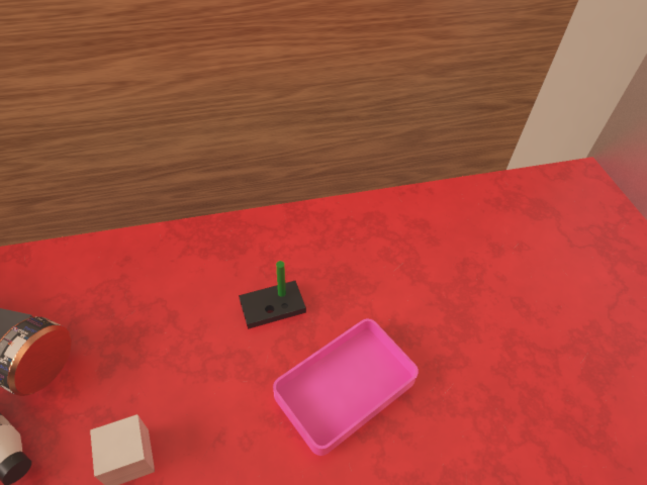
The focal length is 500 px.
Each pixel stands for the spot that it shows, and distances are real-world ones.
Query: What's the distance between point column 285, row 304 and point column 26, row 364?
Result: About 303 mm
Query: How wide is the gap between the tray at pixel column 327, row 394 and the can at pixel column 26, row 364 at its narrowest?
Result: About 250 mm
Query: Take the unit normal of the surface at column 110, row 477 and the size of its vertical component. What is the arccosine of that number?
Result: About 90 degrees
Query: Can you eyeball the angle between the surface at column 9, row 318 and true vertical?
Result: About 90 degrees
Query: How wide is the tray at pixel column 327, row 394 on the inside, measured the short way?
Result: About 91 mm
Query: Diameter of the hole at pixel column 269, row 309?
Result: About 12 mm
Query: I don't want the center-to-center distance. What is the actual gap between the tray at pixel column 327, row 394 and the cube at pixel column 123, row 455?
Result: About 145 mm
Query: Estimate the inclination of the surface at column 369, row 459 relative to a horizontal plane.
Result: About 0 degrees
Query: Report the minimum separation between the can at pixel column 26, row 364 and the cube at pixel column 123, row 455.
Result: About 101 mm
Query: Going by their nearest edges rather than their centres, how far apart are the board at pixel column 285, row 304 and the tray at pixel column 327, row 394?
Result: About 63 mm
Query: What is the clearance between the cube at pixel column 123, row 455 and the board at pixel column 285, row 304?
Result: About 164 mm
